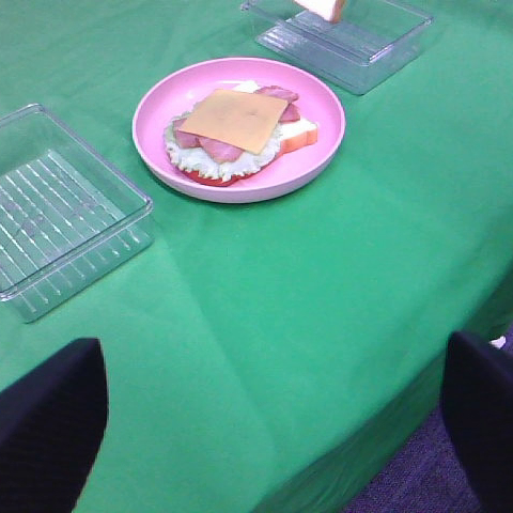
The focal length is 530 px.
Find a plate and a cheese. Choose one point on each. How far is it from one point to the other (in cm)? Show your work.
Plate: at (190, 84), depth ≈ 58.0 cm
Cheese: at (237, 118), depth ≈ 51.8 cm
Offset in the image plane ≈ 7.4 cm
Depth offset = 58.0 - 51.8 = 6.2 cm
Distance = sqrt(offset in the image plane^2 + depth offset^2) = sqrt(7.4^2 + 6.2^2) = 9.7 cm
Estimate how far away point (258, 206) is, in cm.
48.9
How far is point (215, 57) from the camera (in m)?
0.655
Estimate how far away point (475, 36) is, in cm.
68.2
